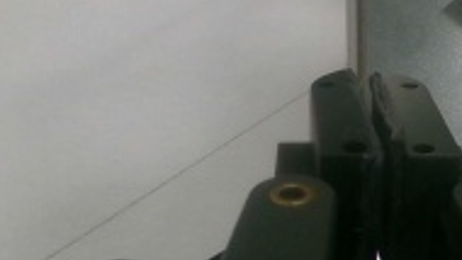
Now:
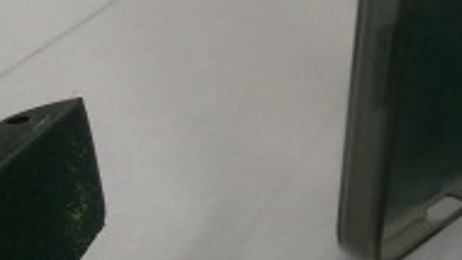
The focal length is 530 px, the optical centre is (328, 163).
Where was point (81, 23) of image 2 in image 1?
[262, 120]
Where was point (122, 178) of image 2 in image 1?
hidden
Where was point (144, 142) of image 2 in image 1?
hidden
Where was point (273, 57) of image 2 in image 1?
hidden
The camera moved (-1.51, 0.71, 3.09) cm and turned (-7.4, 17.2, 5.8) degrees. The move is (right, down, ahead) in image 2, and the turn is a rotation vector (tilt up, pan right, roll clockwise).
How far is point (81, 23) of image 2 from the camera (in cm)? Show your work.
Same point in image 1: (262, 120)
Lens distortion: small
Corrected for the turn = (262, 120) rotated by (7.4, -17.2, -5.8) degrees = (77, 59)
Parallax in y = 59 - 23 = 36 px
Pixels from centre = 59 - 163 = -104 px
Depth = (focal length * move down - pixels from centre * move ahead) / parallax = (530 * 0.71 - (-104) * 3.09) / 36 = (376.3 - (-321.36)) / 36 = 697.66 / 36 = 19.4 cm
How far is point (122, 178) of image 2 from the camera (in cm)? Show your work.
Same point in image 1: hidden, so can't triangulate
Depth by eye: about 15.9 cm
